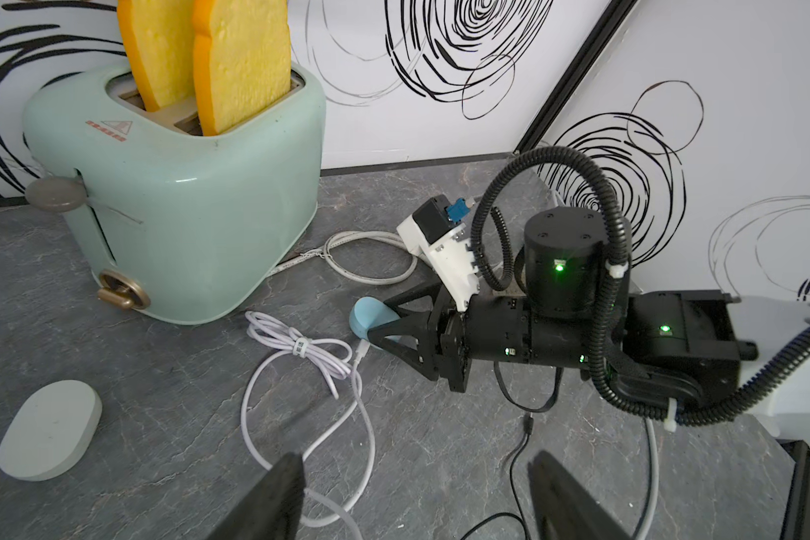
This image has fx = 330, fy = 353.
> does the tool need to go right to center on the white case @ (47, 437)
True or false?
false
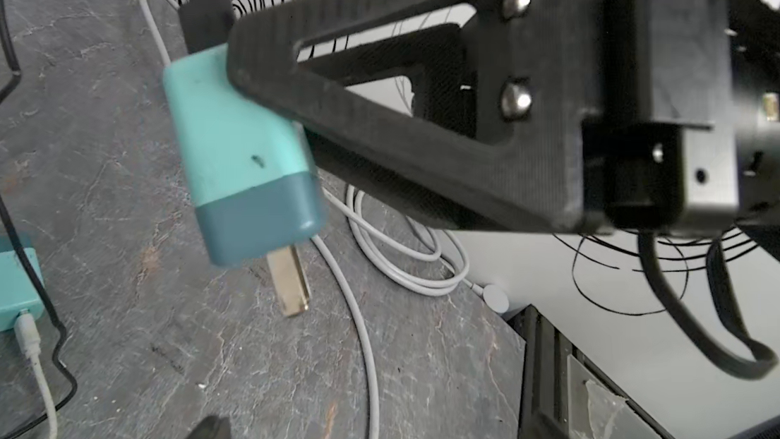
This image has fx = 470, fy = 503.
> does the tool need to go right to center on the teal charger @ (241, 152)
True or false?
false
